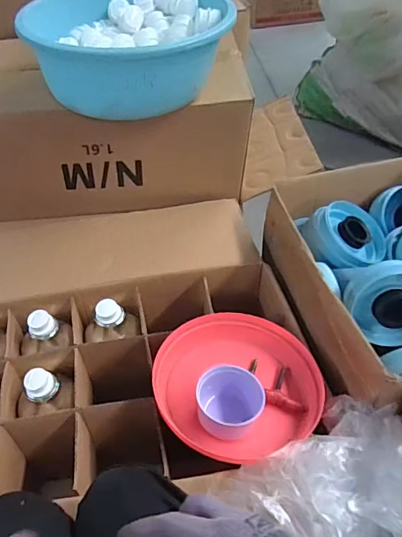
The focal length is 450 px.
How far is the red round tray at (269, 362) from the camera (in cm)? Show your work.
Endpoints: (152, 387), (326, 389)
Physical span ~ 25.4 cm
Apparent span = sqrt((326 - 152)**2 + (389 - 387)**2) = 174 px
Distance from the camera = focal length * physical span / apparent span = 450 * 25.4 / 174 = 65.7 cm
